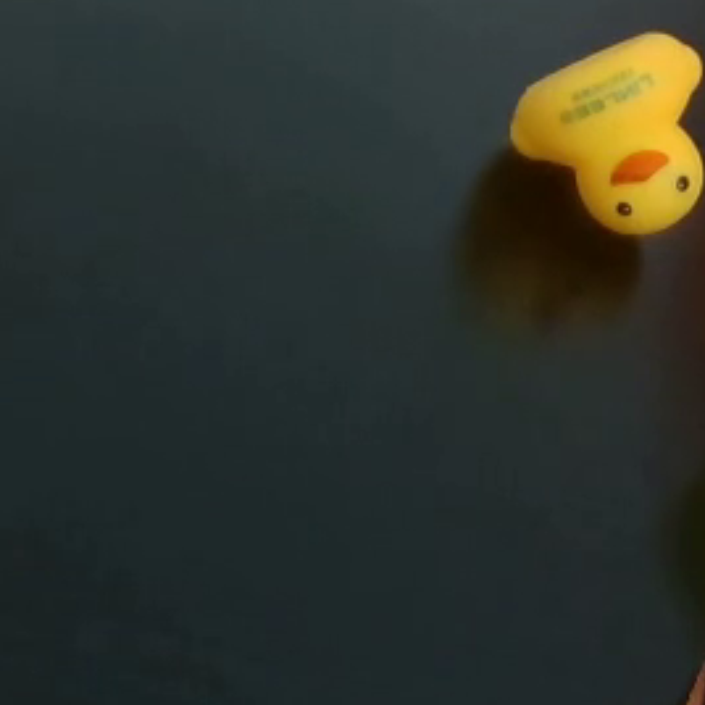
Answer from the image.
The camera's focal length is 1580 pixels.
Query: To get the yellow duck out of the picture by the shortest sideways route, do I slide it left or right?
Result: right
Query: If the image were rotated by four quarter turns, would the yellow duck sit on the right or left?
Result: right
